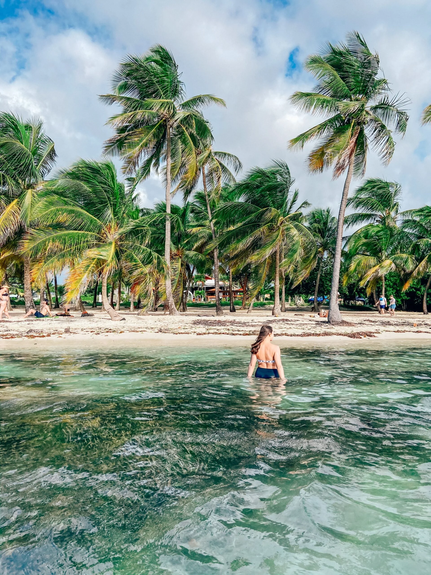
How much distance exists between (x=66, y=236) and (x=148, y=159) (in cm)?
729

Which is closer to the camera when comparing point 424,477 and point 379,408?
point 424,477

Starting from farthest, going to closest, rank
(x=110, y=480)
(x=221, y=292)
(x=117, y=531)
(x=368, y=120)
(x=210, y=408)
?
(x=221, y=292) → (x=368, y=120) → (x=210, y=408) → (x=110, y=480) → (x=117, y=531)

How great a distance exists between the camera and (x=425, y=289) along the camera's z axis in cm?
2922

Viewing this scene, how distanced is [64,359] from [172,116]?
15.8m

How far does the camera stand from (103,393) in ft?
23.0

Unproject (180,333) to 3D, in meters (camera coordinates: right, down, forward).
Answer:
(-1.53, 2.00, 15.98)

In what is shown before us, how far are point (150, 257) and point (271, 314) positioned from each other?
38.6 ft

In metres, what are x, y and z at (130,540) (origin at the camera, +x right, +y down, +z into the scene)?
(-0.65, 1.94, 2.84)

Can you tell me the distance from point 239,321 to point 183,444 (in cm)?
1715

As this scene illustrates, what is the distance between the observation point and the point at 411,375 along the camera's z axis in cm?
869

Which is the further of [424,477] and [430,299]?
[430,299]

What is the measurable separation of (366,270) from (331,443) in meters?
27.8

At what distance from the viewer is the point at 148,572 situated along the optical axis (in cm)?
256

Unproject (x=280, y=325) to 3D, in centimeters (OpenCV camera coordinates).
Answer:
(342, 199, 1938)

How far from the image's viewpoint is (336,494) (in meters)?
3.51

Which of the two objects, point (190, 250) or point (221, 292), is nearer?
point (190, 250)

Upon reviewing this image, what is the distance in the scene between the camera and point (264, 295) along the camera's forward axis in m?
64.7

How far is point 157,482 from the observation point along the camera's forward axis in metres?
3.70

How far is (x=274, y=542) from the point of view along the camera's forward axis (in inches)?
113

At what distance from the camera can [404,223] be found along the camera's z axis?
30422mm

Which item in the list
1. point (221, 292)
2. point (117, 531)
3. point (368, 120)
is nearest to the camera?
point (117, 531)

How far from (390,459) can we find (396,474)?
37 centimetres
